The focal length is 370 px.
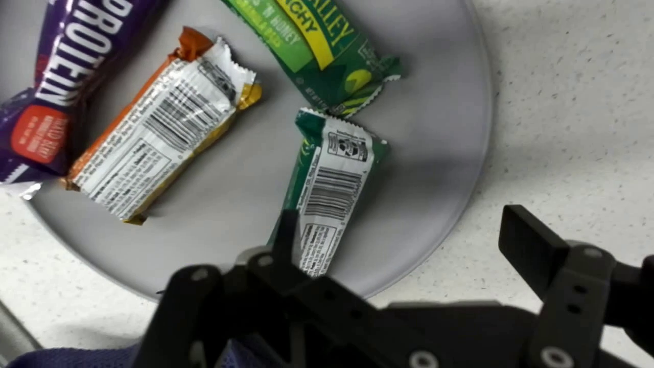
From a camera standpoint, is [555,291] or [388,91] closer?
[555,291]

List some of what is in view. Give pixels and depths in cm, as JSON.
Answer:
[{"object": "gray plate", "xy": [434, 159], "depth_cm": 22.3}, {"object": "green-and-white bar", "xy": [335, 193], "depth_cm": 20.8}]

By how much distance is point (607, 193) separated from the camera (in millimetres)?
250

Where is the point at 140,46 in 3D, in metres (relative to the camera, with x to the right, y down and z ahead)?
(-0.096, -0.067, 0.188)

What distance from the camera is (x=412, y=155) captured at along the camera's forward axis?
8.86 inches

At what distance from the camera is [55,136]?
0.587 ft

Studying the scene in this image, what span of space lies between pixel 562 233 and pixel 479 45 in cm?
16.0

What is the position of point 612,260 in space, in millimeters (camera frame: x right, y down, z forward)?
(82, 24, 109)

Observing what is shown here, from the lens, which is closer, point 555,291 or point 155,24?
point 555,291

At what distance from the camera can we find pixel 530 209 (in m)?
0.254

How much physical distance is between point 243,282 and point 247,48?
0.127 meters

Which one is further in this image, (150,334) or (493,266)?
(493,266)

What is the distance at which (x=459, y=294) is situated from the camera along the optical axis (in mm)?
290

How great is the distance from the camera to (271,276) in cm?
10.4

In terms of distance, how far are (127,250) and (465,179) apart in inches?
8.70

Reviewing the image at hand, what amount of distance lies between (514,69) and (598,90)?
0.054 m

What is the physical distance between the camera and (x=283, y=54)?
0.168 m

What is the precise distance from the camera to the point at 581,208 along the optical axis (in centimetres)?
25.5
